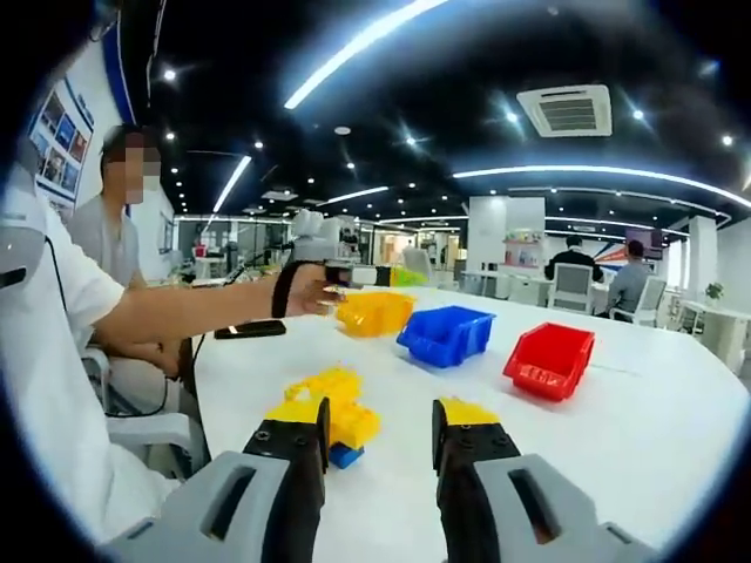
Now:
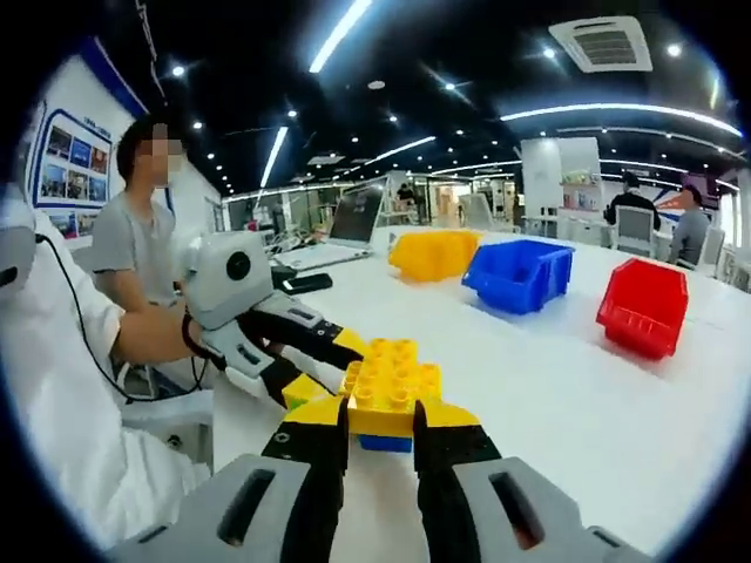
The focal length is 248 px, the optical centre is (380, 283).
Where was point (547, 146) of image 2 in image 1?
[495, 204]
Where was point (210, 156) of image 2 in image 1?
[174, 171]
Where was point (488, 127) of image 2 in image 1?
[440, 182]
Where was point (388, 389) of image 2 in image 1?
[344, 413]
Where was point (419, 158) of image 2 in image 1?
[369, 206]
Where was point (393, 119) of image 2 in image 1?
[351, 166]
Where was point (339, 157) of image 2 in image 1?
[293, 195]
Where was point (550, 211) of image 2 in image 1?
[491, 267]
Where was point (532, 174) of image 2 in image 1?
[476, 230]
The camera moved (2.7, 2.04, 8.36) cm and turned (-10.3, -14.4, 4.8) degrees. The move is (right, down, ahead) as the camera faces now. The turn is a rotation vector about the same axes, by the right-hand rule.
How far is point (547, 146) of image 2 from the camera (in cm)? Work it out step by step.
In image 1: (495, 204)
Lens distortion: too large to triangulate
Depth ≈ 349.8 cm
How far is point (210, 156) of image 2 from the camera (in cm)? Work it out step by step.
In image 1: (174, 171)
Lens distortion: too large to triangulate
Depth ≈ 361.6 cm
